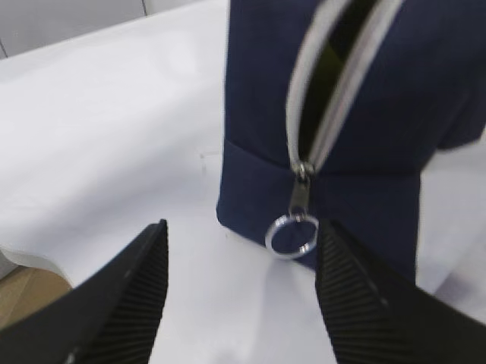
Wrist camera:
(1) What forward distance along the gripper's axis separates the fingertips from the bag at <348, 91> in centimetres? Just the number.
Solution: 4.2
(2) Are the gripper and the zipper at <329, 11> aligned to within 4 centimetres? Yes or no?
Solution: No.
(3) Which one, up or down in the camera frame, makes the tool point straight at the bag at <348, 91>?
Solution: up
(4) Do you need to move left to be aligned with the bag at <348, 91>? Yes or no?
Solution: No.
(5) how far away is the zipper at <329, 11> from the camera in this shot
Measure in centimetres. Just the number.
Solution: 12.5
